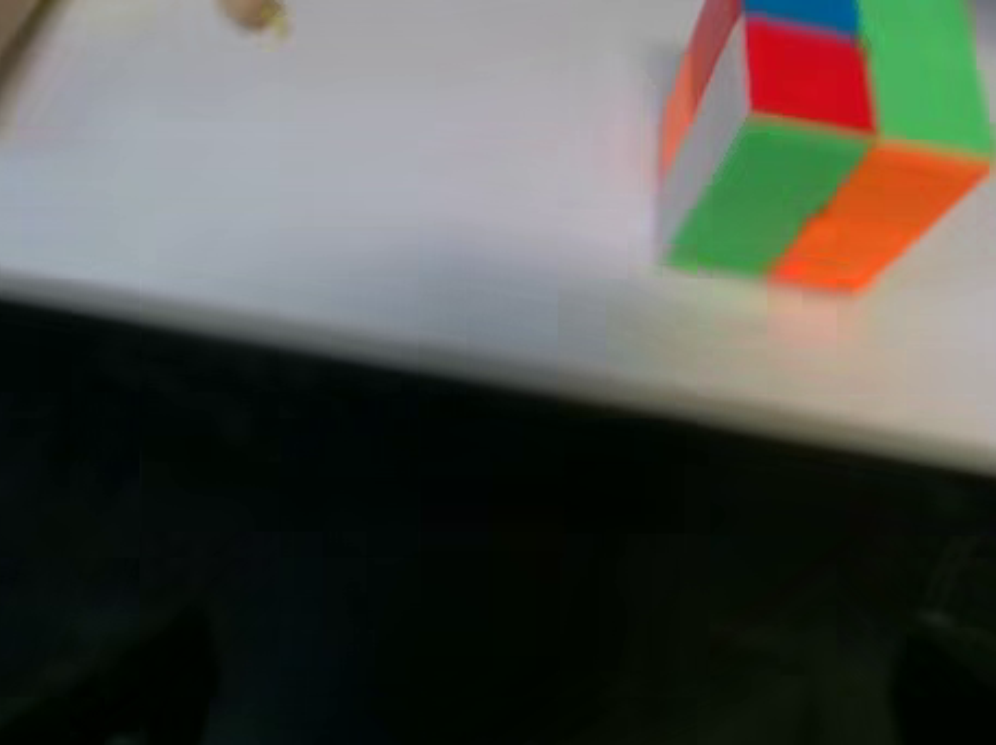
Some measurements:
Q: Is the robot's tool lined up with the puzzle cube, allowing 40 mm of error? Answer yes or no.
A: no
